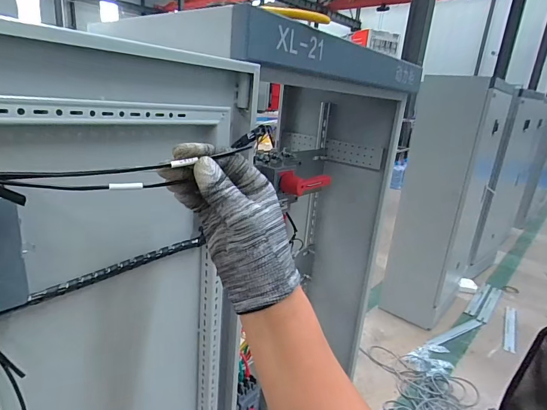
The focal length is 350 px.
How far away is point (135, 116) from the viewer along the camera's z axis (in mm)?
320

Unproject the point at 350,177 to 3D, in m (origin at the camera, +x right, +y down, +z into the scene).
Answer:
(0.213, -0.075, 0.970)

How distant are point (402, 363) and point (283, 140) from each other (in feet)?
5.34

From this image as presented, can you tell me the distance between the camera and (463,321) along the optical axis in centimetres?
242.8

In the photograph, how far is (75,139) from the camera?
31.0 cm

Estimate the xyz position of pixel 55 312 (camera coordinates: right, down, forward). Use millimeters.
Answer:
(-207, 103, 332)

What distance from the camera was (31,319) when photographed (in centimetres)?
31.8

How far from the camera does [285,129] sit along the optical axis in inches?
42.23

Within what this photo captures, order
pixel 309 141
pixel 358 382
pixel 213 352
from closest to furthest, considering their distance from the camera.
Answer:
1. pixel 213 352
2. pixel 309 141
3. pixel 358 382

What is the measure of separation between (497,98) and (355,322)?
4.839ft

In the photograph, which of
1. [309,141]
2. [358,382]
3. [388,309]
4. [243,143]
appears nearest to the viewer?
[243,143]

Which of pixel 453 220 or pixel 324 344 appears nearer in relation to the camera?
pixel 324 344

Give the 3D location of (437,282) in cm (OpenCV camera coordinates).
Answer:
(103.2, 48.7, 219.9)

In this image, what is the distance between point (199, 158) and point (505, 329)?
272.9 cm

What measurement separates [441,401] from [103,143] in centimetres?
211.0

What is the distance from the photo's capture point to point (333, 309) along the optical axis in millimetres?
1063

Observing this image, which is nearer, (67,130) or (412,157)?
(67,130)

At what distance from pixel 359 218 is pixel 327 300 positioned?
291mm

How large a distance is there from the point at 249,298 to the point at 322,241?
82.1cm

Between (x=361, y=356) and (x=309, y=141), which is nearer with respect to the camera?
(x=309, y=141)

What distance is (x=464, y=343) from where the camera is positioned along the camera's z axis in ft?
7.29

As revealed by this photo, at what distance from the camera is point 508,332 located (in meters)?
2.32

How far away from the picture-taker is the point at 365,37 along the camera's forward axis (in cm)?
70.1
